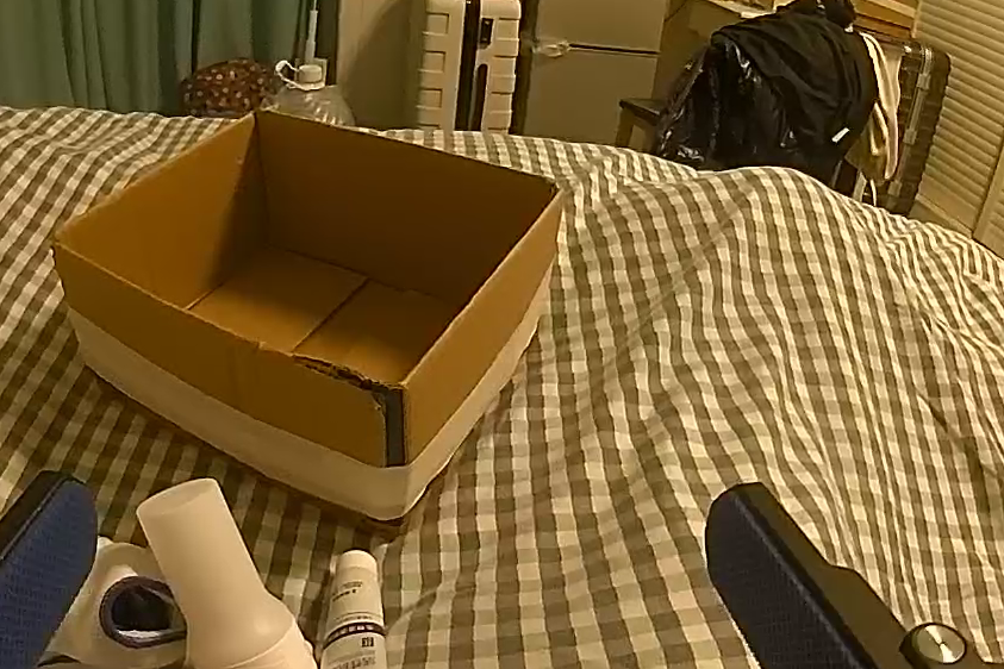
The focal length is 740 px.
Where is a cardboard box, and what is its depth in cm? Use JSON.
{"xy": [322, 300], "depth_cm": 48.2}
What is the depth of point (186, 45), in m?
2.300
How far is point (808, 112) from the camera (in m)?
1.259
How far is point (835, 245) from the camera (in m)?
0.454
